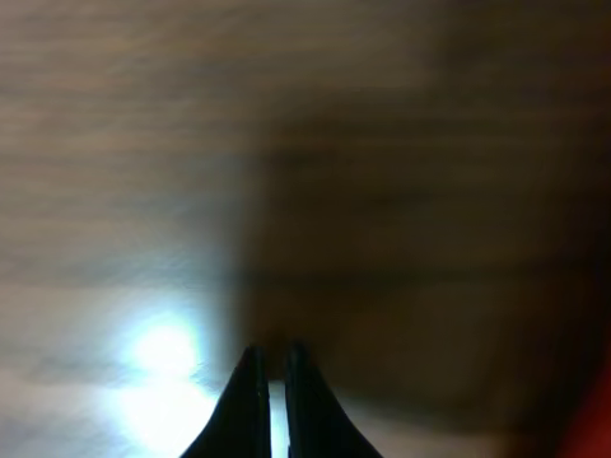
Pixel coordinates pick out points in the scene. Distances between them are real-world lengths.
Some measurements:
Prompt: Can you measure pixel (387, 412) to pixel (298, 417)?
Response: 43 millimetres

Prompt: Report the depth value at pixel (533, 40).
Response: 86 millimetres

Prompt: In this image, is pixel (565, 211) over 210 millimetres away from the camera?
Response: No

Prompt: What's the depth to pixel (434, 347)?
Response: 97 millimetres

Prompt: What's the distance to pixel (41, 416) from the camera position?
Response: 101 millimetres

